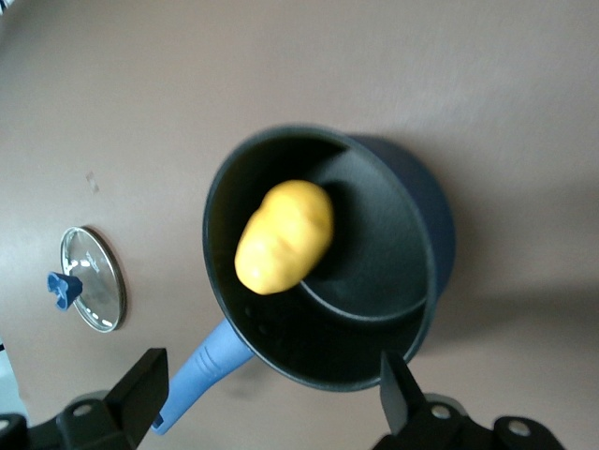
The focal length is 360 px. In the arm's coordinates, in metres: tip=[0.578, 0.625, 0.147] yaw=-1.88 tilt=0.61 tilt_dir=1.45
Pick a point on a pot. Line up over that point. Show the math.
Pot: at (374, 272)
Spot straight below the gripper: (389, 270)
Gap right in the picture ≈ -0.011 m
Gap up in the picture ≈ -0.004 m
Picture right, in the arm's axes = (cos(yaw), sin(yaw)) = (cos(-1.88), sin(-1.88)) = (-0.304, -0.953)
Picture up, in the arm's axes = (-sin(yaw), cos(yaw)) = (0.953, -0.304)
Move = gap right × picture right + gap up × picture up = -0.011 × (-0.304, -0.953) + (-0.004) × (0.953, -0.304) = (0.000, 0.012) m
Target = tip + move = (0.578, 0.625) + (0.000, 0.012) = (0.578, 0.637) m
Length of the move = √(0.000² + 0.012²) = 0.012 m
Lined up to begin with (within 0.02 m)? 0.012 < 0.02, so yes
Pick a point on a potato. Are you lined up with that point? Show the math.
Potato: at (283, 237)
Spot straight below the gripper: (389, 270)
Gap right in the picture ≈ -0.059 m
Gap up in the picture ≈ 0.030 m
Picture right, in the arm's axes = (cos(yaw), sin(yaw)) = (cos(-1.88), sin(-1.88)) = (-0.304, -0.953)
Picture up, in the arm's axes = (-sin(yaw), cos(yaw)) = (0.953, -0.304)
Move = gap right × picture right + gap up × picture up = -0.059 × (-0.304, -0.953) + 0.030 × (0.953, -0.304) = (0.047, 0.047) m
Target = tip + move = (0.578, 0.625) + (0.047, 0.047) = (0.625, 0.672) m
Length of the move = √(0.047² + 0.047²) = 0.066 m
Lined up (within 0.02 m)? 0.066 ≥ 0.02, so no
